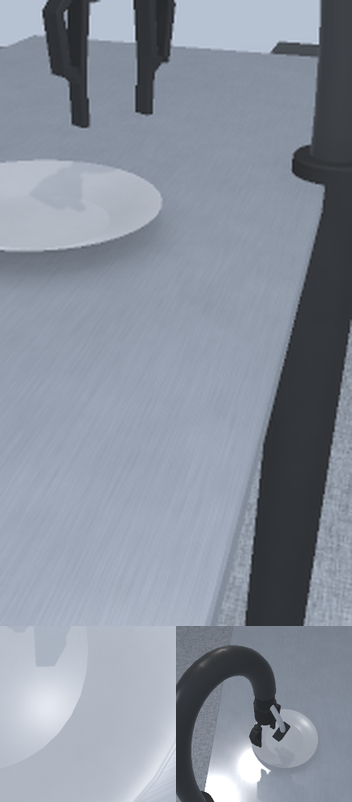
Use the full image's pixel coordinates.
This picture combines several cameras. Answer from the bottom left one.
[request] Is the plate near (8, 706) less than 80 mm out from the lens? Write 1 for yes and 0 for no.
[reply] 0
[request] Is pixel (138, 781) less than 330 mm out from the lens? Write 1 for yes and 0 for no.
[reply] 1
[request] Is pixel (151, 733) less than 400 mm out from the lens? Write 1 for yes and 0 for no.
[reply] 1
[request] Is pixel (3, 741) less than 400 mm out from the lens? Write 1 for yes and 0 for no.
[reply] 1
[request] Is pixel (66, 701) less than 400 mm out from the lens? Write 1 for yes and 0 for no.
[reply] 1
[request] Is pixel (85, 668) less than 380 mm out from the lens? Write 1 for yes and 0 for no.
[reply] 1
